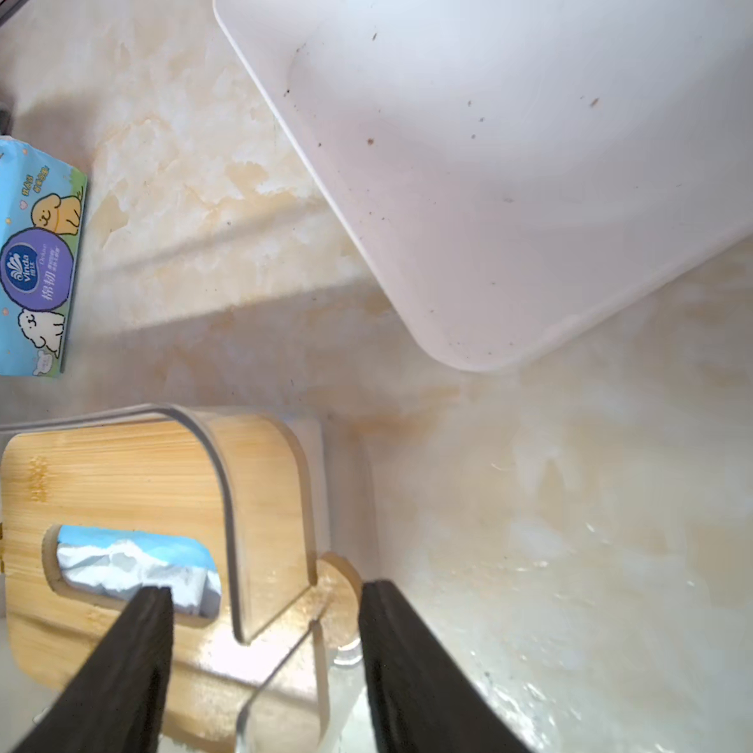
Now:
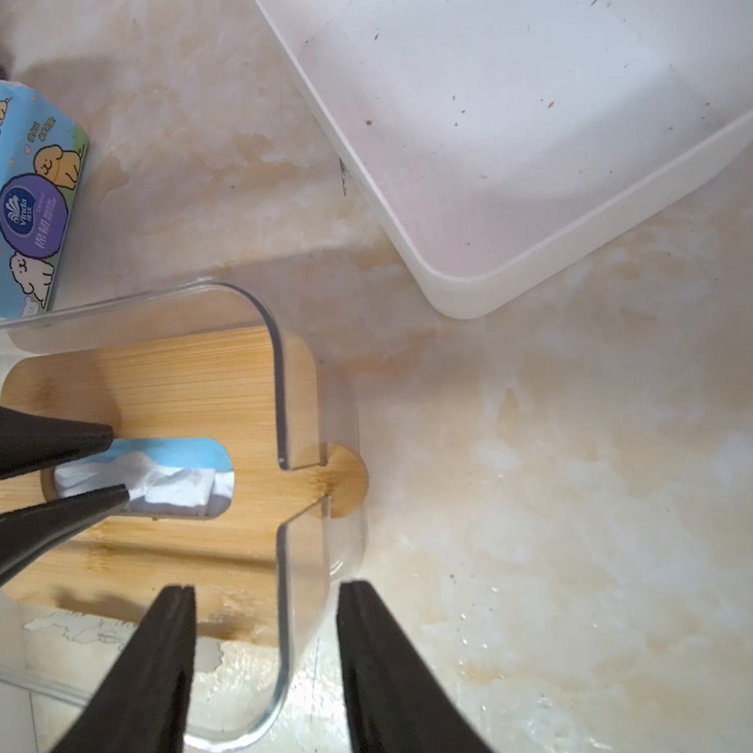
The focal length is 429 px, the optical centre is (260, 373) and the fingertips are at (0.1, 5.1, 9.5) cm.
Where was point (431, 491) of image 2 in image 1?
[460, 574]
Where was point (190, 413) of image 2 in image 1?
[173, 508]
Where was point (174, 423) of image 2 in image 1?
[158, 517]
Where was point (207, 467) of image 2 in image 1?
[197, 565]
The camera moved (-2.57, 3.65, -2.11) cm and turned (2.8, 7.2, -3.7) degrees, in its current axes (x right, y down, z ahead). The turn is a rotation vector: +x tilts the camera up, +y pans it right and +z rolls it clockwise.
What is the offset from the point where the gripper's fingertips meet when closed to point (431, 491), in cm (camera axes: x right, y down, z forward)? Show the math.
Match in image 1: (460, 574)
Lens distortion: small
With the camera's turn undone = (460, 574) rotated by (-2.8, -7.2, 3.7) degrees = (388, 601)
Parallax in y = 601 - 491 = 110 px
Pixels from centre = 601 - 373 = 228 px
Depth = (focal length · move down - pixels from centre · move ahead) / parallax = (429 · 3.65 - 228 · (-2.11)) / 110 = (1565.85 - (-481.08)) / 110 = 2046.93 / 110 = 18.6 cm
Right of the camera ≈ 7.4 cm
Down from the camera ≈ 4.8 cm
Offset = (right, down, depth) - fingertips = (7.4, 4.8, 18.6) - (0.1, 5.1, 9.5) = (7.3, -0.3, 9.1) cm
Between the fingers? no
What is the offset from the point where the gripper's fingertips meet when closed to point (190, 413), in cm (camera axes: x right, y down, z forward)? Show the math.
Match in image 1: (173, 508)
Lens distortion: small
With the camera's turn undone = (173, 508) rotated by (-2.8, -7.2, 3.7) degrees = (103, 529)
Parallax in y = 529 - 413 = 116 px
Pixels from centre = 529 - 373 = 156 px
Depth = (focal length · move down - pixels from centre · move ahead) / parallax = (429 · 3.65 - 156 · (-2.11)) / 116 = (1565.85 - (-329.16)) / 116 = 1895.01 / 116 = 16.3 cm
Right of the camera = (x - centre x) · depth / focal length = (190 - 260) · 16.3 / 429 = -2.7 cm
Down from the camera = (y - centre y) · depth / focal length = (413 - 373) · 16.3 / 429 = 1.5 cm
Offset = (right, down, depth) - fingertips = (-2.7, 1.5, 16.3) - (0.1, 5.1, 9.5) = (-2.8, -3.6, 6.8) cm
Between the fingers? no
